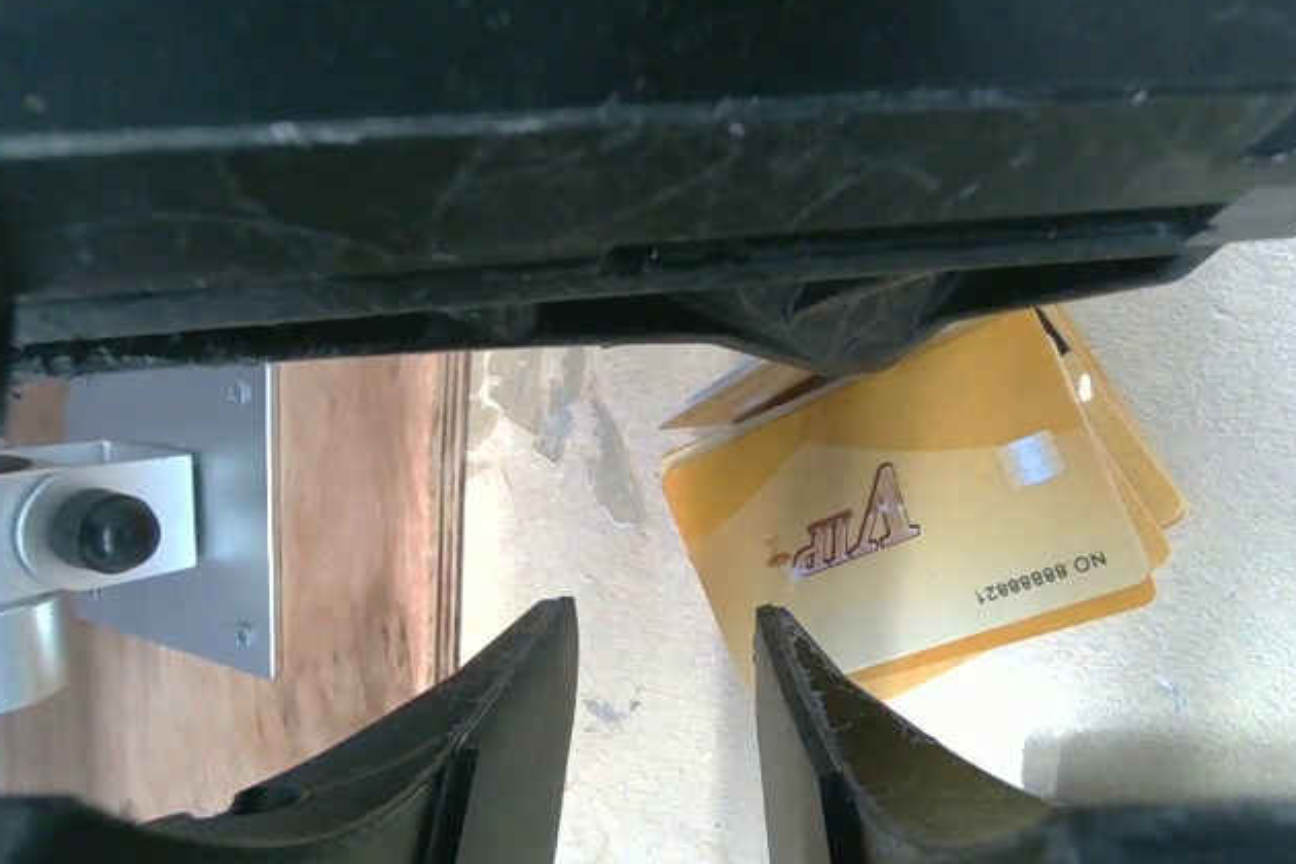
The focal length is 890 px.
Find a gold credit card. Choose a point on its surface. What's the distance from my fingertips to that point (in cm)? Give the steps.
Where the fingertips would meet: at (661, 622), depth: about 14.8 cm
Gold credit card: at (904, 509), depth: about 17.5 cm
Ahead = object depth - fingertip depth = 17.5 - 14.8 = 2.7 cm
Right of the fingertips: about 4.6 cm
Down from the fingertips: about -1.8 cm
Total distance = sqrt(ahead^2 + right^2 + down^2) = sqrt(2.7^2 + 4.6^2 + (-1.8)^2) = 5.6 cm
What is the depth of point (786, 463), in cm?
18.4
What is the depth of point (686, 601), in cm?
22.4
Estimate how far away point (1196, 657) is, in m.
0.176
